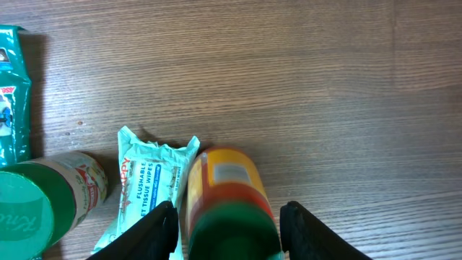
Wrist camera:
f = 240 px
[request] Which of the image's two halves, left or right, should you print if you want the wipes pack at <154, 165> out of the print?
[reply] Right.
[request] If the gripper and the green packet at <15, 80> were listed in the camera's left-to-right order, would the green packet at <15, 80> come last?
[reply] No.
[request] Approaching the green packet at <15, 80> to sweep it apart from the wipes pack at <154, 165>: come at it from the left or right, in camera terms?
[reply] Right.
